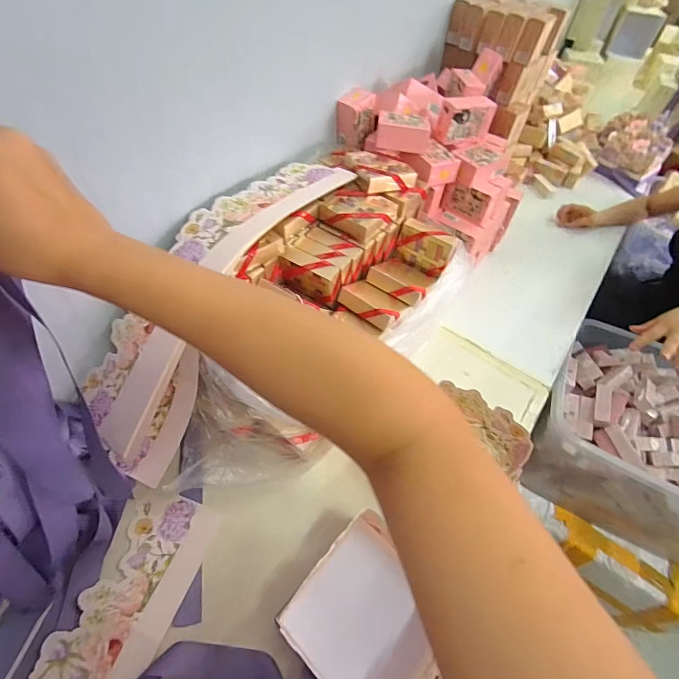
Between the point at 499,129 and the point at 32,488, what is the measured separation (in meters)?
1.290

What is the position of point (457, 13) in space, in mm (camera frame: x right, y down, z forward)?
(309, -855, 1002)

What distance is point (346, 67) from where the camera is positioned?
2.717ft

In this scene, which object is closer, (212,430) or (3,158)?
(3,158)

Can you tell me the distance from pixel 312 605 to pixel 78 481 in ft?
1.165

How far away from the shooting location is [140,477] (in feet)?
1.995

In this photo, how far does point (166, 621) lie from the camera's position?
20.78 inches

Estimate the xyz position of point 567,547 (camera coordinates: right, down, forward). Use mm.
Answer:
(612, 558, 1027)

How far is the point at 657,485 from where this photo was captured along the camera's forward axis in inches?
32.60

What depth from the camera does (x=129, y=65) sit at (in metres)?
0.530

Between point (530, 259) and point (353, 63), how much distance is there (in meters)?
0.691

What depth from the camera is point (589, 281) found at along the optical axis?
1040 millimetres

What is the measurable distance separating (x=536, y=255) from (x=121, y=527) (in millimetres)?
1181

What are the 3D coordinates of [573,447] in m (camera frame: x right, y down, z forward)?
(0.550, 0.254, 0.898)

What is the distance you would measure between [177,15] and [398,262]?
1.815ft

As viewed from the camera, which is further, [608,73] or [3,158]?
[608,73]

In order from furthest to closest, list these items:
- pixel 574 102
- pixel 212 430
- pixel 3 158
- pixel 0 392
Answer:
pixel 574 102 > pixel 212 430 > pixel 0 392 > pixel 3 158

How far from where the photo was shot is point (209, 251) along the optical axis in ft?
2.047

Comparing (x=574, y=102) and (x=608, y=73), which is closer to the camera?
(x=574, y=102)

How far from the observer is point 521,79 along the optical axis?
3.362 feet

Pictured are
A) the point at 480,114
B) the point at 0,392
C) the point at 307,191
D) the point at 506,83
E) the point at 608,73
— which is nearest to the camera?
the point at 0,392

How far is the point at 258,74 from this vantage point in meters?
0.698

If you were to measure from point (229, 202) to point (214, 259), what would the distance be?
0.132m
